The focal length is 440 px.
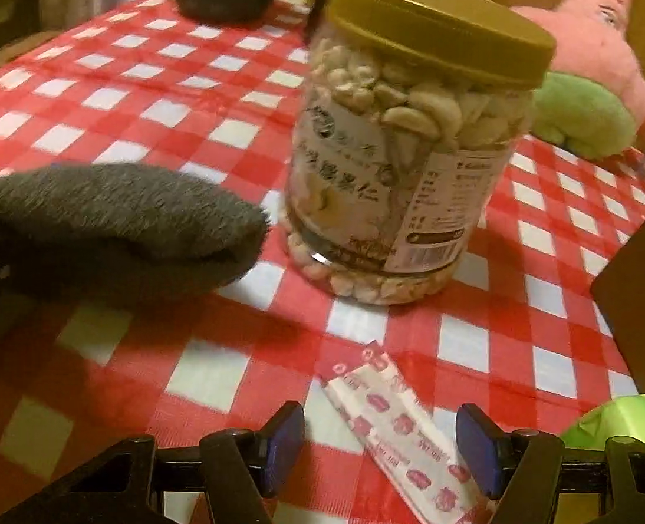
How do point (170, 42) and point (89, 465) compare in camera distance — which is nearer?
point (89, 465)

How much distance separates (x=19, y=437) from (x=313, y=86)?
0.582 feet

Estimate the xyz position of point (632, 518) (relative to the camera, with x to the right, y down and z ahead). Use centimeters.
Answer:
(5.1, 4.3, 5.1)

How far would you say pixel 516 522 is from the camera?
5.9 cm

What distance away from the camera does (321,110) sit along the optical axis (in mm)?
164

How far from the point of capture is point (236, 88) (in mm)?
328

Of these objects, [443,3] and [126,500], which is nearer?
[126,500]

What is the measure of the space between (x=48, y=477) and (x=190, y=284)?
9.1 centimetres

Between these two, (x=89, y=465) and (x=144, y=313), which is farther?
(x=144, y=313)

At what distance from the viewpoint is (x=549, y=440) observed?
0.088m

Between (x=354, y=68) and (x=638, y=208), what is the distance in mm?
384

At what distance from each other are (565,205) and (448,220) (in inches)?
8.36

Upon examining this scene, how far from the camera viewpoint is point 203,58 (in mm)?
359

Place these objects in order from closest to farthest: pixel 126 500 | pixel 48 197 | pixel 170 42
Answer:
pixel 126 500, pixel 48 197, pixel 170 42

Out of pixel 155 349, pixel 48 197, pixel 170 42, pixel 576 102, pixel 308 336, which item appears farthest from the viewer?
pixel 170 42

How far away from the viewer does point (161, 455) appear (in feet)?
0.302

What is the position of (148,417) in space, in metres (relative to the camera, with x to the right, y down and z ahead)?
(-0.066, 0.056, 0.149)

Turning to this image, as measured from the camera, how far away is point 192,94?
1.012 ft

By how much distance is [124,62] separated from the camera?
1.081 feet

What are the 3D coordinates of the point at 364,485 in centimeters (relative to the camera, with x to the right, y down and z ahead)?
(1.4, 8.2, 14.7)

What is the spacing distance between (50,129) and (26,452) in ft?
0.701

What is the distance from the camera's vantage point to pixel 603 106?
0.341m

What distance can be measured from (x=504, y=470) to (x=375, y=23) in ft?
0.465
